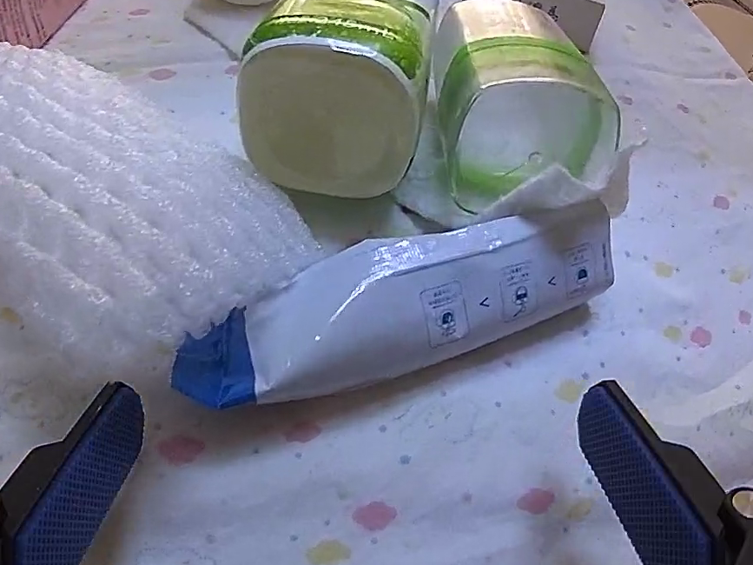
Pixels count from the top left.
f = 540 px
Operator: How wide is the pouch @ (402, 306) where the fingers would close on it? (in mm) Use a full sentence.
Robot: The estimated width of the pouch @ (402, 306) is 34 mm.
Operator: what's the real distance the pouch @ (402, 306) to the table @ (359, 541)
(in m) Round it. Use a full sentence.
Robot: The distance of the pouch @ (402, 306) from the table @ (359, 541) is about 0.06 m.
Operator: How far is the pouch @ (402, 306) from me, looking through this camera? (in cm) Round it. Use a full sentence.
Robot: From the lens, the pouch @ (402, 306) is about 12 cm away.
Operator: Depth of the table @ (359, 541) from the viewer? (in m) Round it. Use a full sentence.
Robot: Seen from the camera, the table @ (359, 541) lies at a depth of 0.11 m.
